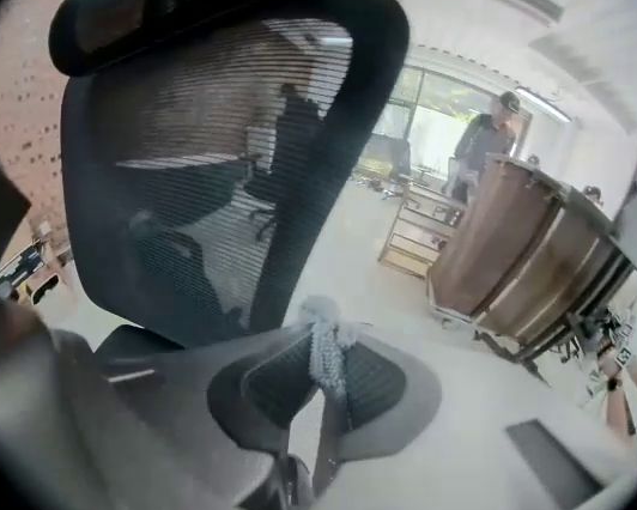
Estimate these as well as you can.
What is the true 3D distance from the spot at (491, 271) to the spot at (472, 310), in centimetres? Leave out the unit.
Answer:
27.7
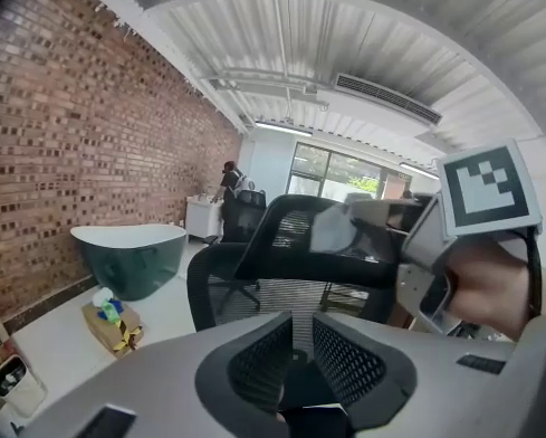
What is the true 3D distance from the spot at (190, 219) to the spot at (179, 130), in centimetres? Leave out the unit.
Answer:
132.5
